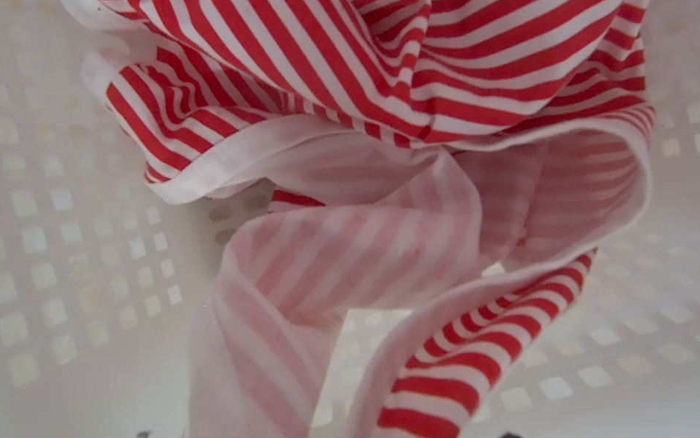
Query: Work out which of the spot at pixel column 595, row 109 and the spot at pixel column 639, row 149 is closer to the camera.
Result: the spot at pixel column 639, row 149
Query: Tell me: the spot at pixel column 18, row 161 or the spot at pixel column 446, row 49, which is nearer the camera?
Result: the spot at pixel column 18, row 161
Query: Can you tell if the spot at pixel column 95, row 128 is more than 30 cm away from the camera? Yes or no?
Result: no
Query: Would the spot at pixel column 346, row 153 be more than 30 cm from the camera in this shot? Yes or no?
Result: no
